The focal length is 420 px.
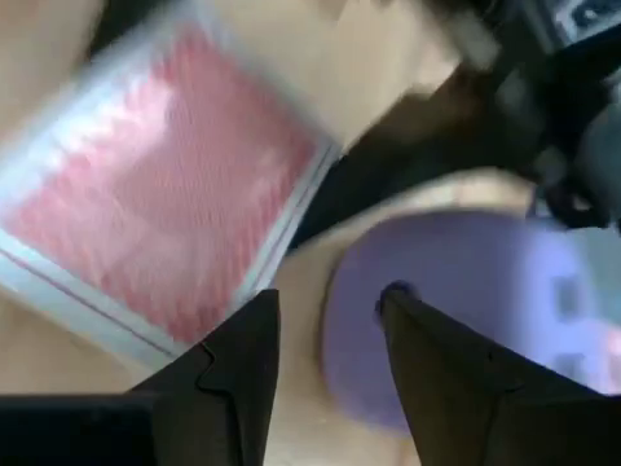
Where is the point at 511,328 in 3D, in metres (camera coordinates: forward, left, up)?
(0.120, -0.057, -0.027)

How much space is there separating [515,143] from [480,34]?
1.31 inches

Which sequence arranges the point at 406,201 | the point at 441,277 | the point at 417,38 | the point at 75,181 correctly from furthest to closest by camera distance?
the point at 417,38, the point at 406,201, the point at 441,277, the point at 75,181

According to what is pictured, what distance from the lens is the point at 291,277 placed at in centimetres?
17.2

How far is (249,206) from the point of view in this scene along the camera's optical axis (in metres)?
0.11

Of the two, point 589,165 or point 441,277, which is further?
point 441,277

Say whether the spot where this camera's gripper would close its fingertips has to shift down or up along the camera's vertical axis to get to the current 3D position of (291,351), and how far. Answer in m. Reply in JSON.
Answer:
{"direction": "down", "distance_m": 0.027}

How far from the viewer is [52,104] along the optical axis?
120 mm

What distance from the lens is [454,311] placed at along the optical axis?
0.439 feet

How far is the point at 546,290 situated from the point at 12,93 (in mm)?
163

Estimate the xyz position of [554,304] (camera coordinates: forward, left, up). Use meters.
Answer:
(0.124, -0.072, -0.021)

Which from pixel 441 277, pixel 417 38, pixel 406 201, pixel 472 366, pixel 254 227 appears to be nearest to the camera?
pixel 472 366

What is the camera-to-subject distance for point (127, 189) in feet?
0.31

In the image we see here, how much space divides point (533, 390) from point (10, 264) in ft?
0.31

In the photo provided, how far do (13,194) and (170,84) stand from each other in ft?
0.15

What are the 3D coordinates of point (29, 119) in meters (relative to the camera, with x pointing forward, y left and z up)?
(0.115, 0.079, 0.032)

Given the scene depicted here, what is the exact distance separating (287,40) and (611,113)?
13.6 cm

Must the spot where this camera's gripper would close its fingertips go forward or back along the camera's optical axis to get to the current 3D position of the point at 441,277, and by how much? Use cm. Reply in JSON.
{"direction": "forward", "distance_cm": 3.1}

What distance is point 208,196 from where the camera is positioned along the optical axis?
107 millimetres

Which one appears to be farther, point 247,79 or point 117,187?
point 247,79

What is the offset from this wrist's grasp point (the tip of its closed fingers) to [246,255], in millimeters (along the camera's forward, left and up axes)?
(1, 24, 14)

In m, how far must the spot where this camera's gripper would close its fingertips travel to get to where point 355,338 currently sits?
0.06

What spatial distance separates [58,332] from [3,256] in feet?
0.13

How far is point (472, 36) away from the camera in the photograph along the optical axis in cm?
11.9

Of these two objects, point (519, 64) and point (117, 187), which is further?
point (519, 64)

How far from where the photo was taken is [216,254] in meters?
0.10

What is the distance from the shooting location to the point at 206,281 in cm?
10.2
